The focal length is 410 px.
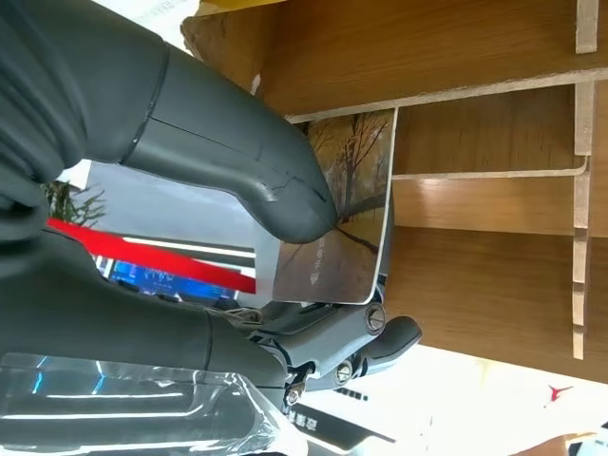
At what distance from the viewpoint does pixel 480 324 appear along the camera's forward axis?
20.9 centimetres

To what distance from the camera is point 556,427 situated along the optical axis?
65.8 centimetres

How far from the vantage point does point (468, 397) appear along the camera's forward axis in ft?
2.04

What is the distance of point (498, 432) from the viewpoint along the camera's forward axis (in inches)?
25.38

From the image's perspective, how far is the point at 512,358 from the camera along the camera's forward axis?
0.19 meters

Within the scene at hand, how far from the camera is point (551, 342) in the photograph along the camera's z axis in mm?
187

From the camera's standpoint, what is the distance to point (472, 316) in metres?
0.21

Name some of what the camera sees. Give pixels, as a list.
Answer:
- room key card (349, 218)
